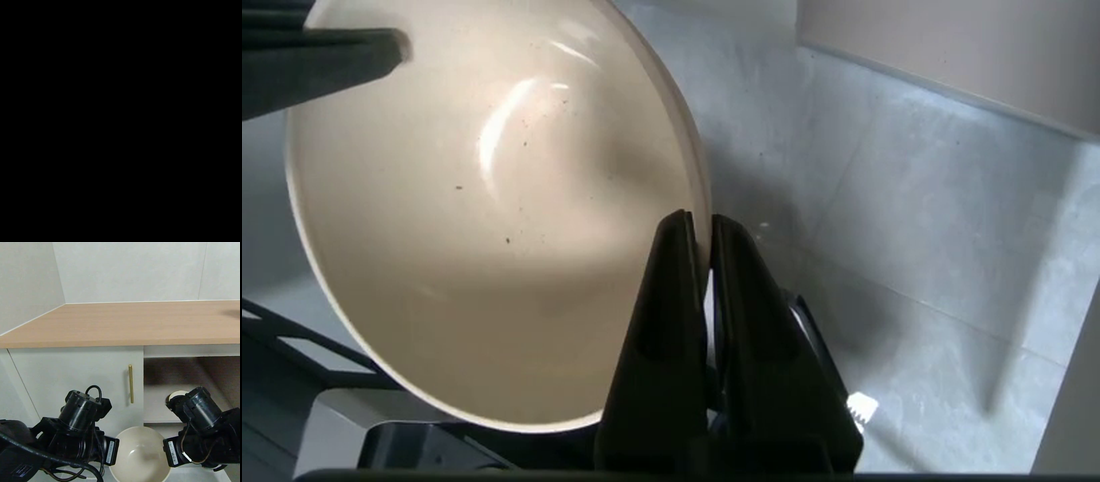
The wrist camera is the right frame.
### What's the distance to the point at (1048, 210) from the camera position, in metres?
Roughly 0.536 m.

### depth from camera for the bowl at pixel (497, 201)
In metres, please.
Roughly 0.206 m.

### Please tell me the depth of the point at (458, 374) as seen from the camera. In metres, please.
Roughly 0.180 m.

### Estimate the distance from the camera to the point at (951, 311). In metres, please.
Roughly 0.582 m.

### Distance of the point at (1033, 322) from the lens, in metres?
Roughly 0.555 m.

### Distance of the point at (759, 202) from camera < 0.9 m?
Yes.

